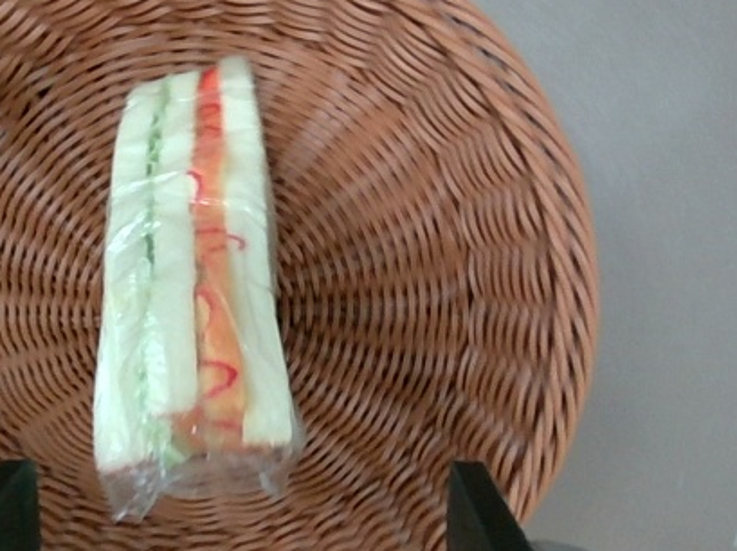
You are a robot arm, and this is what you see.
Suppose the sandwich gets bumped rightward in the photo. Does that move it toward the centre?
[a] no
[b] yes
[b] yes
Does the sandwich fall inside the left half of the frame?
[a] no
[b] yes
[b] yes
